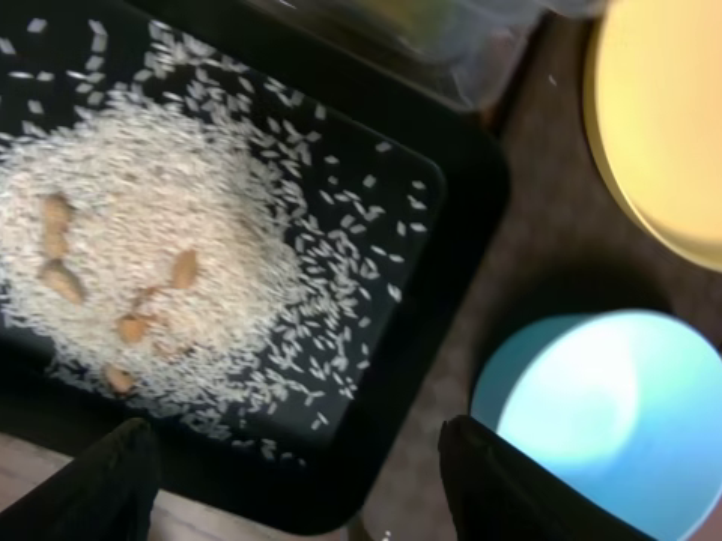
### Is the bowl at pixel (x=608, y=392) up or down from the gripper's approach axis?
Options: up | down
down

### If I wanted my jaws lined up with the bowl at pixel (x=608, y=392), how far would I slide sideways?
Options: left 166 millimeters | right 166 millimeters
right 166 millimeters

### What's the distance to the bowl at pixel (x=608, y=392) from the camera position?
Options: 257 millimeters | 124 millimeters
257 millimeters

